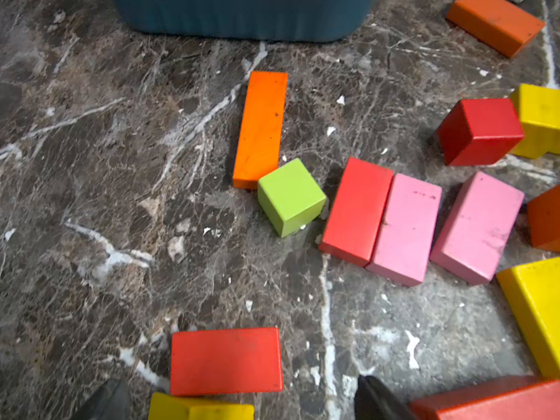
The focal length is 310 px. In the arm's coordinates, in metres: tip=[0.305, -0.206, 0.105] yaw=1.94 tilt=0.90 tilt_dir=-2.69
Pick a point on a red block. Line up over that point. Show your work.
Red block: pixel (225, 362)
Where the gripper would land: (251, 379)
Gap right in the picture ≈ -0.014 m
Gap up in the picture ≈ 0.008 m
Picture right, in the arm's axes = (cos(yaw), sin(yaw)) = (cos(1.94), sin(1.94)) = (-0.361, 0.933)
Picture up, in the arm's axes = (-sin(yaw), cos(yaw)) = (-0.933, -0.361)
Move = gap right * picture right + gap up * picture up = -0.014 * (-0.361, 0.933) + 0.008 * (-0.933, -0.361) = (-0.002, -0.016) m
Target = tip + move = (0.305, -0.206) + (-0.002, -0.016) = (0.303, -0.222) m
Distance to move = sqrt((-0.002)^2 + (-0.016)^2) = 0.016 m
Already lined up (within 0.02 m)? 0.016 < 0.02, so yes
